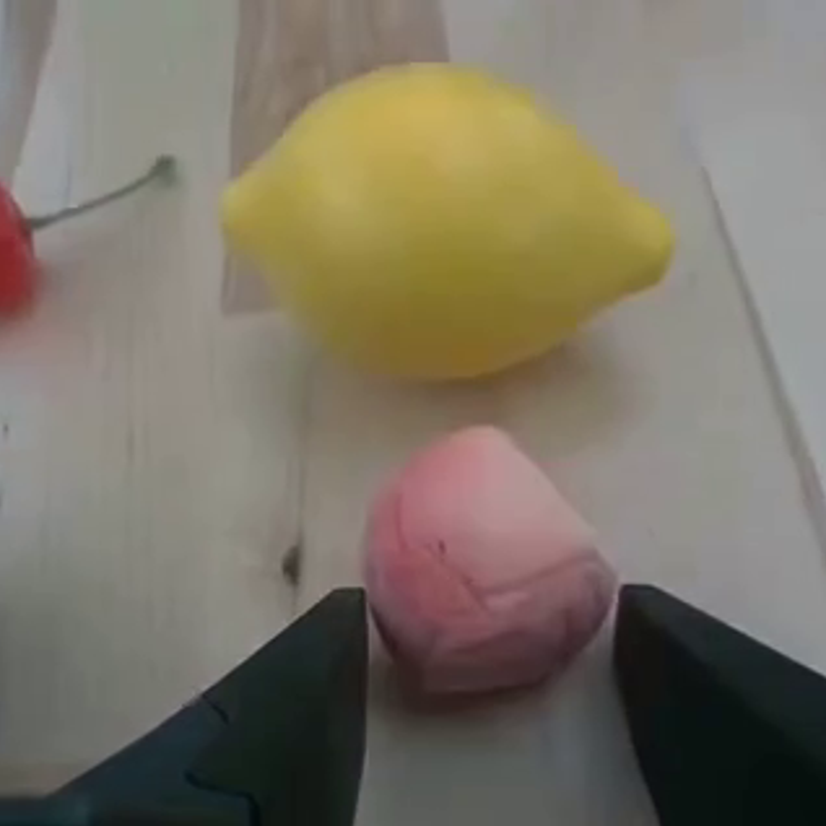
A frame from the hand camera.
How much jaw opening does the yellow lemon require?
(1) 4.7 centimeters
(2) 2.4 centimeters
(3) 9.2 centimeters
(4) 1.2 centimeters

(1) 4.7 centimeters

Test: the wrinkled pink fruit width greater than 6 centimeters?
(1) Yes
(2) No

(2) No

